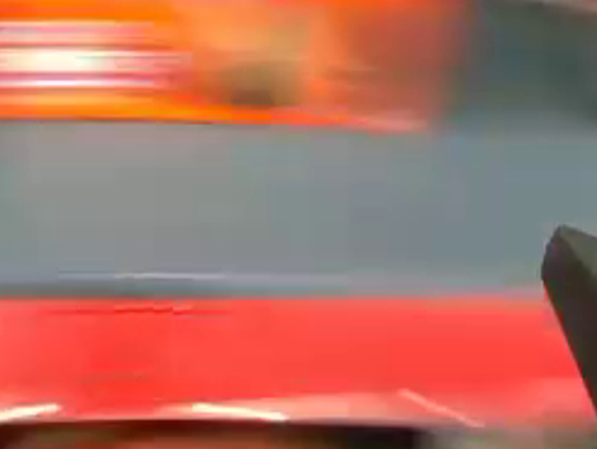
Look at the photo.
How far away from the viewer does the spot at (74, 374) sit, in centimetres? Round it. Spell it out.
twenty-five centimetres
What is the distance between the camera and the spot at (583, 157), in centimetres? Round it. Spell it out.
thirty-six centimetres
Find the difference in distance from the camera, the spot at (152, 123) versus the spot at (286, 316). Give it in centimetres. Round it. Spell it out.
seven centimetres
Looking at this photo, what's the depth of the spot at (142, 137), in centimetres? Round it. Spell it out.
thirty-two centimetres
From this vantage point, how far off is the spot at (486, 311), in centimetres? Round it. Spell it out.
twenty-seven centimetres
